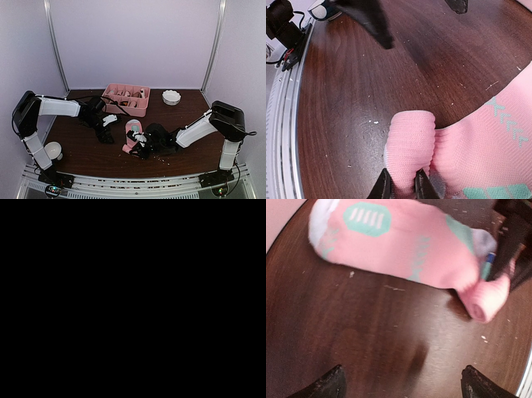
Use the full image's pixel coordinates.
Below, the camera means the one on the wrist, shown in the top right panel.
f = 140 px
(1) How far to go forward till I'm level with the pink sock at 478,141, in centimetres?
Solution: 0.6 cm.
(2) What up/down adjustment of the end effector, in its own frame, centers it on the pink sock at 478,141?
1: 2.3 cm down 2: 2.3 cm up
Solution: 2
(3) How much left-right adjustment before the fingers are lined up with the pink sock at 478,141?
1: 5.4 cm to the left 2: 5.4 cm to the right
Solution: 2
